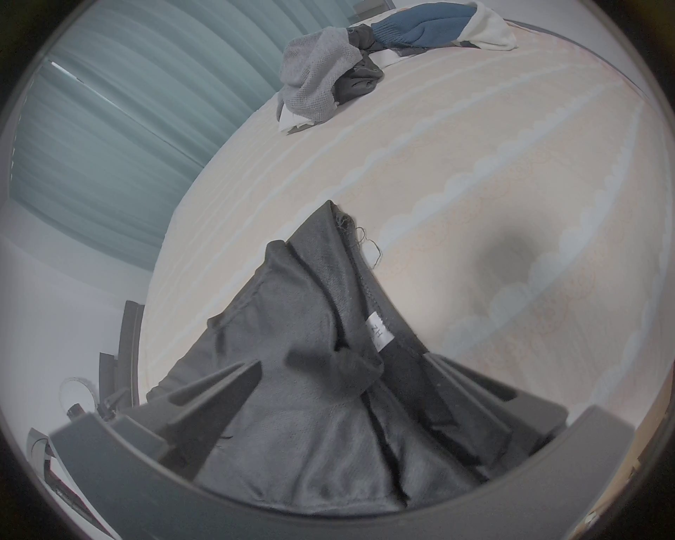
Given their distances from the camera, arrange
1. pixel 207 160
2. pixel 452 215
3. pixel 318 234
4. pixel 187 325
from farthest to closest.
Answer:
pixel 207 160, pixel 187 325, pixel 318 234, pixel 452 215

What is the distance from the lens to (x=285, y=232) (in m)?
0.174

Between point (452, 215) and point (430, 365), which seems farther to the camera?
point (452, 215)

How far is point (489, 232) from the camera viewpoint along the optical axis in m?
0.085

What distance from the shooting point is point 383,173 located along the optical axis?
0.138 meters

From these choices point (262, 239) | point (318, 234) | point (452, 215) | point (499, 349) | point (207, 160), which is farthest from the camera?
point (207, 160)

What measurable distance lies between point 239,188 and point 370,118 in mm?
258

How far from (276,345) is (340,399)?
6.0 cm

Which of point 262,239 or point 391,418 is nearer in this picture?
point 391,418

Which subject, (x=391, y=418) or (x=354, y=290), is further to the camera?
(x=354, y=290)

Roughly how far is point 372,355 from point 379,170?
141mm

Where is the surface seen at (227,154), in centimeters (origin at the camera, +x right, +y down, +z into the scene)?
(-43.6, -46.2, 57.9)

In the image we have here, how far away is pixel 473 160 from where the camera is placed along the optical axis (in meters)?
0.101

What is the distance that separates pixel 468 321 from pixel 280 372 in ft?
0.392

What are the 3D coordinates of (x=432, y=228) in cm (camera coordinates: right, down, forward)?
(5.9, -2.6, 10.4)

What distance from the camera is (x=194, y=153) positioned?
1007mm

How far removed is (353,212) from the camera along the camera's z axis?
14.0cm

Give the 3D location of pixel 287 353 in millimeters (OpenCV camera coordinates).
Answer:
(-33, 55, 114)

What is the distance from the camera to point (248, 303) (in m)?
0.156

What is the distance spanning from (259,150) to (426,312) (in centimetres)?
42.7

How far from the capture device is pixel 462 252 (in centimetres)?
9.1

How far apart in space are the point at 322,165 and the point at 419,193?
0.385ft

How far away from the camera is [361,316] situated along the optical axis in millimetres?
107
